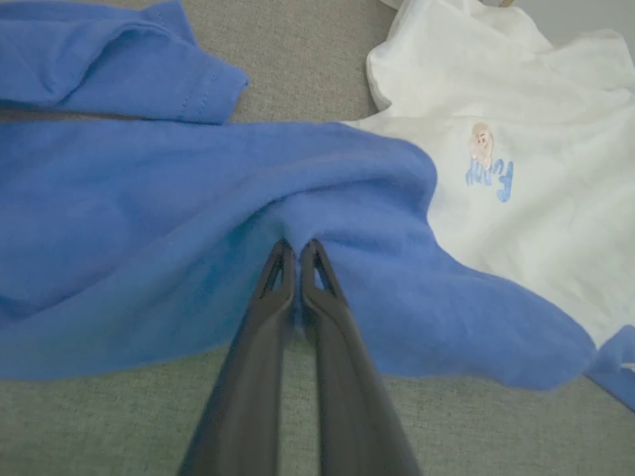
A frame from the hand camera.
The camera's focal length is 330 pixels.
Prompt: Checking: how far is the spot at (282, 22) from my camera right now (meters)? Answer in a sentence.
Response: From the viewpoint of this photo, the spot at (282, 22) is 0.206 meters away.

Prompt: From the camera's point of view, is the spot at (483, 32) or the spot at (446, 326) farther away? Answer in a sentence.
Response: For the spot at (446, 326) versus the spot at (483, 32), the deeper object is the spot at (483, 32).

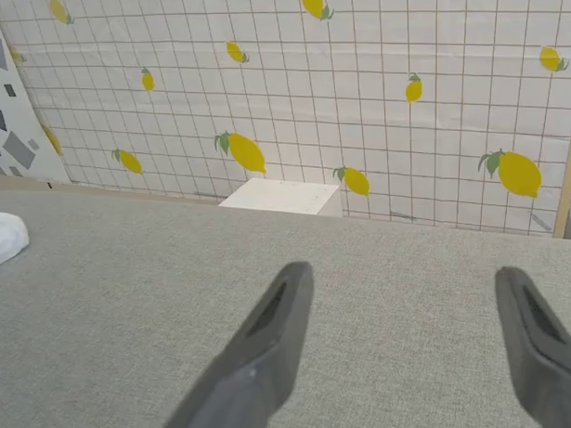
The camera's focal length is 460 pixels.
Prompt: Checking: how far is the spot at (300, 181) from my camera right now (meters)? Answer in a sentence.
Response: From the viewpoint of this photo, the spot at (300, 181) is 1.048 meters away.

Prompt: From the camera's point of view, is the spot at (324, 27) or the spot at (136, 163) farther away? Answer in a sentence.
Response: For the spot at (136, 163) versus the spot at (324, 27), the deeper object is the spot at (136, 163).

